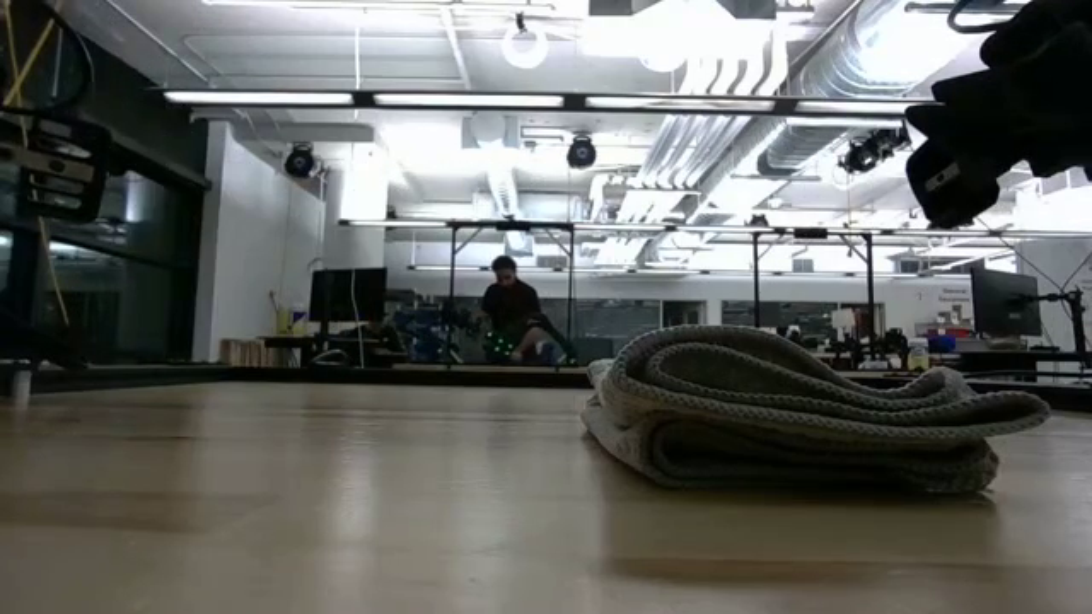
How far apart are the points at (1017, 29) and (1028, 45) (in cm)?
1.2
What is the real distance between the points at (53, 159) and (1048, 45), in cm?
56.1
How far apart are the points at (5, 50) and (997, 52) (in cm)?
60.1
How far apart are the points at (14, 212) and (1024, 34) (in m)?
0.61
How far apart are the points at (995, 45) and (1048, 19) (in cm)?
3.2
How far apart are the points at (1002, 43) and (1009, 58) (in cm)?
1.2
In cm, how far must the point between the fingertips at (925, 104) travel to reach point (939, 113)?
2.1
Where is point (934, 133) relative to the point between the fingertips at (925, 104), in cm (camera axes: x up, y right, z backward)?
-1.4, 1.2, -1.0
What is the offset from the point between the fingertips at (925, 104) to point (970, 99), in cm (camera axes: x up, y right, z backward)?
-0.3, 1.5, 1.6
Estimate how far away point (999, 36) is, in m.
0.38
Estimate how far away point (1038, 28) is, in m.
0.36
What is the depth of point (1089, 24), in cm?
33.8
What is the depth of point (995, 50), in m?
0.38
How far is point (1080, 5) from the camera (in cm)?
33.9
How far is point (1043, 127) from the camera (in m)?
0.32
